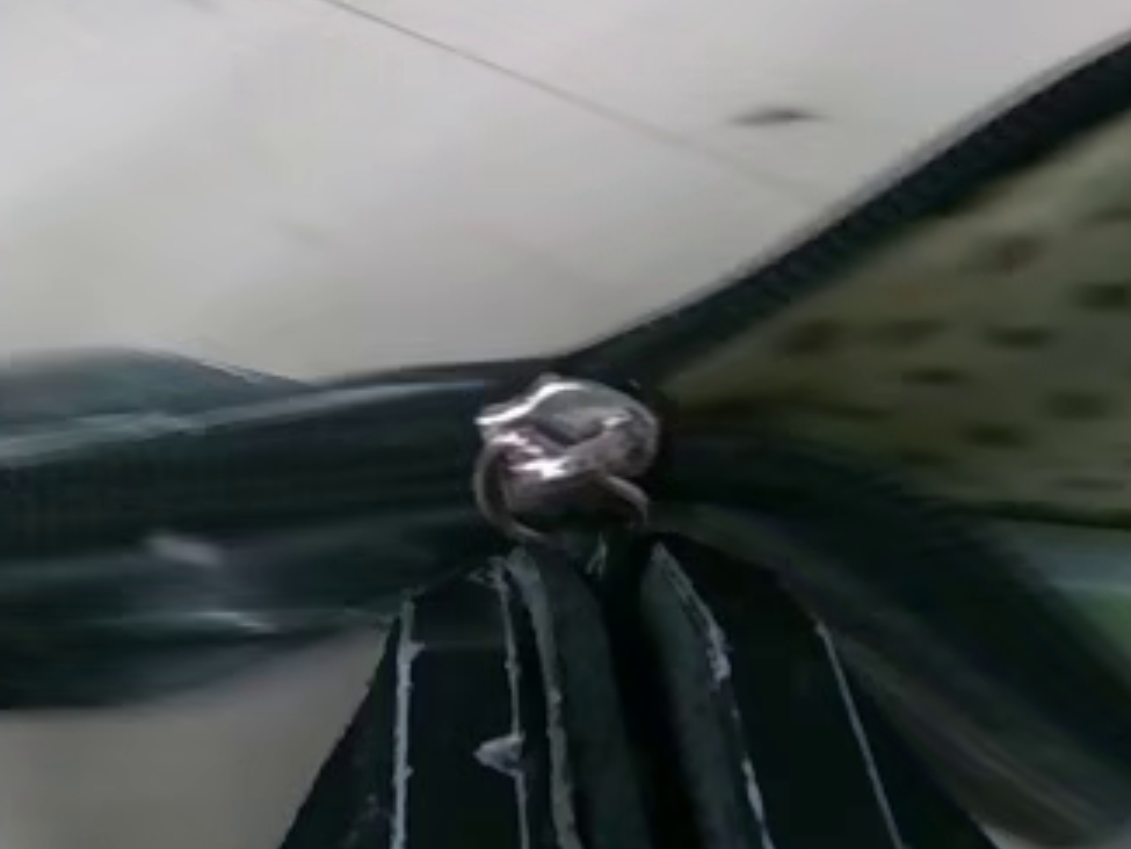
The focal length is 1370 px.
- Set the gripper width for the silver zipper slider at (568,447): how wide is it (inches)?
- 0.5 in
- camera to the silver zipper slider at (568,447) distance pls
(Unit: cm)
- 9.3 cm
